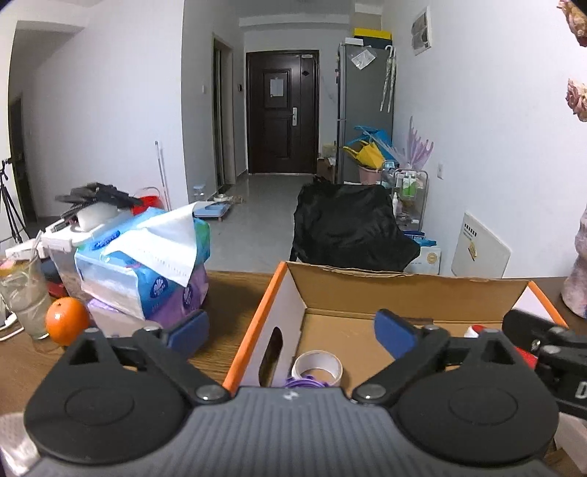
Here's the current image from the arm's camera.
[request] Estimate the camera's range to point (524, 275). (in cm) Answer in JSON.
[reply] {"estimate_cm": 72.5}
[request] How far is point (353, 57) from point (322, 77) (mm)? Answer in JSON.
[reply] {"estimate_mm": 1801}
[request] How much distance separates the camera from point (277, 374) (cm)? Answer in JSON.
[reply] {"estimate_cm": 22.5}
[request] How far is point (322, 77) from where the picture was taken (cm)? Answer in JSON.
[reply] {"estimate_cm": 381.8}
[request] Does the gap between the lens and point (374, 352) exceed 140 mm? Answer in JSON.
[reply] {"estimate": true}
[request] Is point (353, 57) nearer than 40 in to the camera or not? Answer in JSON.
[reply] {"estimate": false}
